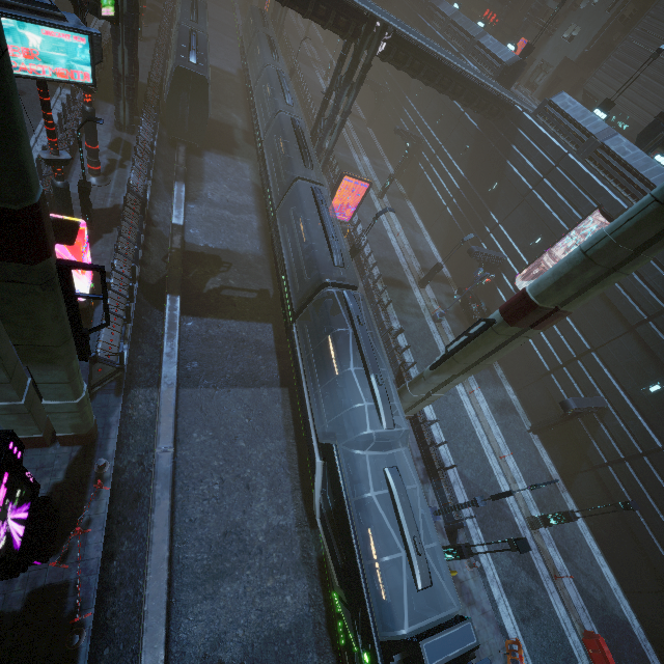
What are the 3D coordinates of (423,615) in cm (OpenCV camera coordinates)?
(280, 867, 1014)

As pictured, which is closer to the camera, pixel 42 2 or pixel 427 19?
pixel 42 2

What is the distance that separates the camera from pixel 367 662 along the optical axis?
964 cm

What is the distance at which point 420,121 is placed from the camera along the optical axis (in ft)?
118

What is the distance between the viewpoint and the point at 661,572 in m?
16.9

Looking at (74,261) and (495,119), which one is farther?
(495,119)

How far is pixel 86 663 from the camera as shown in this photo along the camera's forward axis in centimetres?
908

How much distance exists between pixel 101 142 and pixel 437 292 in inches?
1026

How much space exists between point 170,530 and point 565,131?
32.4 metres

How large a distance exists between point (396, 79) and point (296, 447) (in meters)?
45.4

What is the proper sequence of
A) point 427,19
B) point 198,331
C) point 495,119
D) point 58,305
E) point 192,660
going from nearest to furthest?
1. point 58,305
2. point 192,660
3. point 198,331
4. point 495,119
5. point 427,19

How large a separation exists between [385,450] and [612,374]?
53.6 ft

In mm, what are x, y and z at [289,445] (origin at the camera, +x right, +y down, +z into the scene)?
(-2045, 5528, 16156)

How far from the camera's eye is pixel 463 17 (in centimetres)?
3300

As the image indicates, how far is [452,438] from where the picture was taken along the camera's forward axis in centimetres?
1944

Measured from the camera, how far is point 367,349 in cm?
1313

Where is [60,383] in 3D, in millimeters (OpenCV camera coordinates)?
(-6895, 1305, 8438)

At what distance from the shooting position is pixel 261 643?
11641 mm

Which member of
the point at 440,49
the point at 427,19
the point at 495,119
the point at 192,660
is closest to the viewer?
the point at 192,660

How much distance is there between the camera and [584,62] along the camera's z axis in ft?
115

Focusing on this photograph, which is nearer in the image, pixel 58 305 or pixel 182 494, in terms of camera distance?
pixel 58 305

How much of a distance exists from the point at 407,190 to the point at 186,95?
77.8ft

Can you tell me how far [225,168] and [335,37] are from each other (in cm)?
5012
